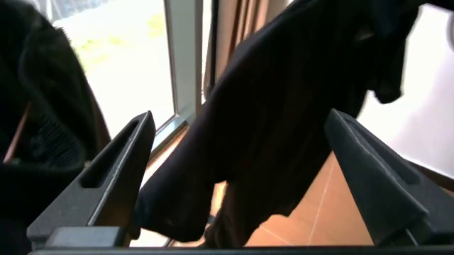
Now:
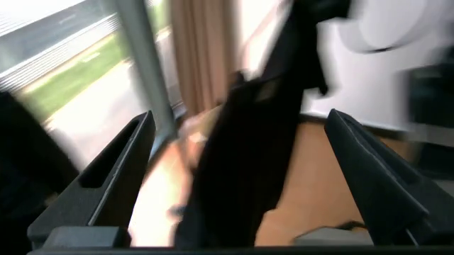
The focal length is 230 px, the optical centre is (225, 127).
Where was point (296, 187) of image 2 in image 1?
[306, 203]
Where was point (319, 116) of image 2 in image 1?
hidden
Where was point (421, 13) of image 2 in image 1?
out of view
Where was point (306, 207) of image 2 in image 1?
[313, 226]
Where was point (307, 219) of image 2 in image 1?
[312, 239]
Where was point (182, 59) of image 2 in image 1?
[221, 46]
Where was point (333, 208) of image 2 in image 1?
[341, 234]
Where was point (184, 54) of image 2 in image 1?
[224, 42]
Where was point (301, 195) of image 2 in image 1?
[311, 212]
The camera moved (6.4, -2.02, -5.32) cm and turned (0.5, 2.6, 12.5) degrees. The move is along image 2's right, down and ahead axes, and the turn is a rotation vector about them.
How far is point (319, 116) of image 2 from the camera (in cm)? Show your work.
Match in image 1: hidden, so can't triangulate
Depth: about 161.5 cm
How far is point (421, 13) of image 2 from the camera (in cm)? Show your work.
Match in image 1: out of view, so can't triangulate
Depth: about 102.0 cm
